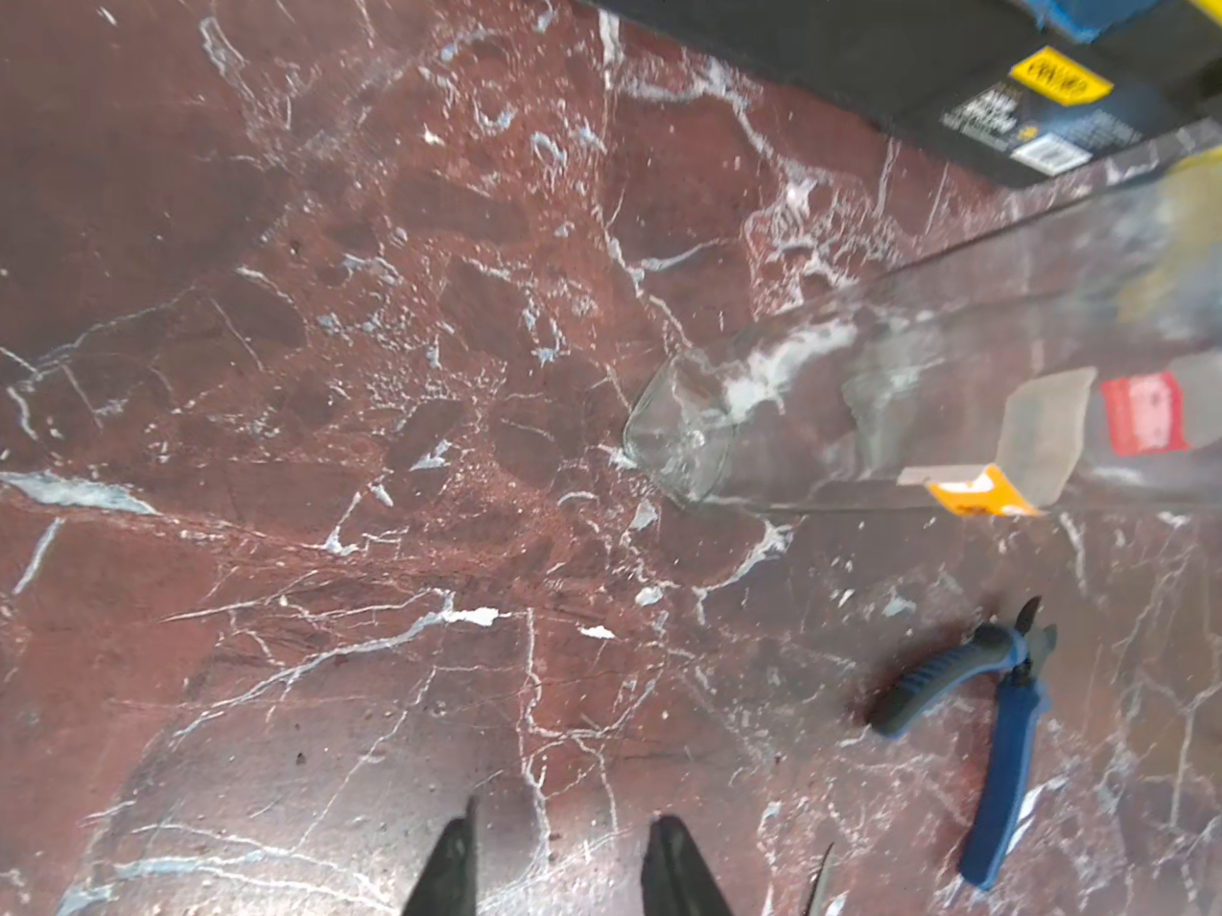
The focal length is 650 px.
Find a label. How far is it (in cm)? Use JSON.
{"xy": [1142, 402], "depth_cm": 12.6}
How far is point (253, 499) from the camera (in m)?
0.208
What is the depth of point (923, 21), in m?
0.264
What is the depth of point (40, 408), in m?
0.185
